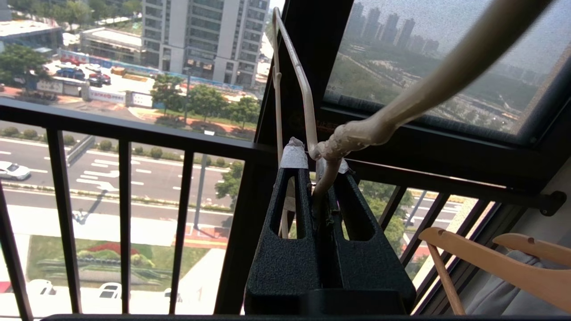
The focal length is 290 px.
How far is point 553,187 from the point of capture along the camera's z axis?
2.608 ft

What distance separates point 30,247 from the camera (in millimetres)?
789

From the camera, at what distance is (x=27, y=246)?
788mm

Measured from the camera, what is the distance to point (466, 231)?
35.28 inches

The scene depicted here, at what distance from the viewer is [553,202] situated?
78.6 cm

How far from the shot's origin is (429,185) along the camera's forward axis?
27.97 inches
